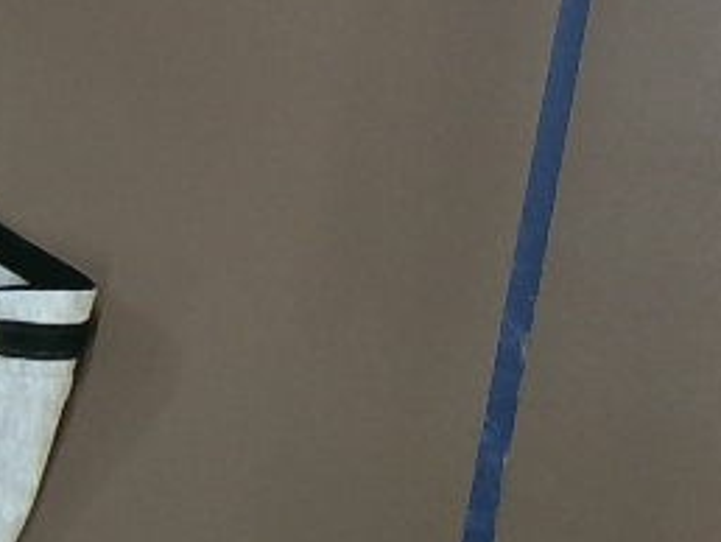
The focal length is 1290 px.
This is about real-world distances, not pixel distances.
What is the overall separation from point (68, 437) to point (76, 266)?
0.059 m

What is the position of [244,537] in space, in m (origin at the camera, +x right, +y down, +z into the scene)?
(-0.037, 0.085, 0.419)

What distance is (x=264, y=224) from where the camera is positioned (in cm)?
44.8

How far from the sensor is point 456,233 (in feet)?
1.413

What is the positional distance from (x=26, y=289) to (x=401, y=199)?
0.123 meters

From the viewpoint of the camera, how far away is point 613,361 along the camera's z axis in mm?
406

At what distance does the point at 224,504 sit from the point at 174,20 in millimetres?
173

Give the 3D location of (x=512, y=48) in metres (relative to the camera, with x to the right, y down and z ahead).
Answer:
(0.052, -0.076, 0.445)

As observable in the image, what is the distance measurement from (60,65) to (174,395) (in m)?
0.129

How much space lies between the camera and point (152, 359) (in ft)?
1.459

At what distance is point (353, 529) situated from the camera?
41.1 cm

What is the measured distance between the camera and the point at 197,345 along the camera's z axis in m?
0.442

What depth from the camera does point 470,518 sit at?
403mm

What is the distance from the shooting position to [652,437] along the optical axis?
0.396 m

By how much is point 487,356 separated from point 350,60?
0.116m

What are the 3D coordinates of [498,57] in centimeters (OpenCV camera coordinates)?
(4.7, -7.3, 44.5)

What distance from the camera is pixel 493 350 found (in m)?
0.417
